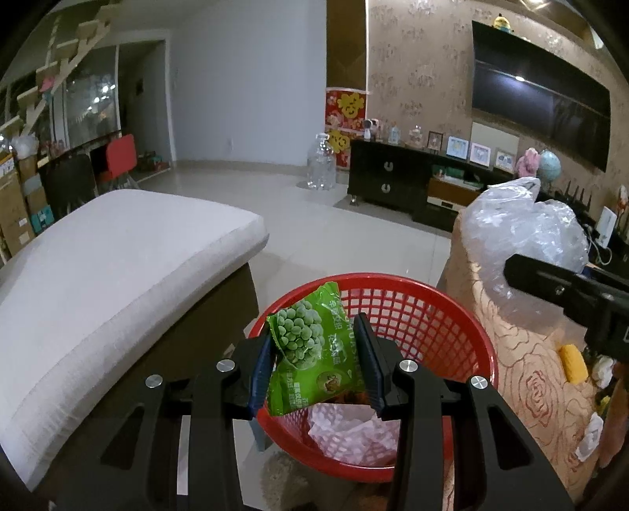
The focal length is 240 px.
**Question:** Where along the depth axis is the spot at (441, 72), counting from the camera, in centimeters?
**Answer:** Around 112.2 cm.

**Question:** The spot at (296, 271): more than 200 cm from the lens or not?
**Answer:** no

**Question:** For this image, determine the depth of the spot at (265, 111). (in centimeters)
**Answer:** The depth is 193.7 cm.

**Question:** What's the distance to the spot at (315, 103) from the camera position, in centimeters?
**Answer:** 169.9 cm.

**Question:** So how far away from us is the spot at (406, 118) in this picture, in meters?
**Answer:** The depth is 1.449 m.

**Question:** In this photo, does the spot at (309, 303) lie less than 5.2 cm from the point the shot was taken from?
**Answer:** no

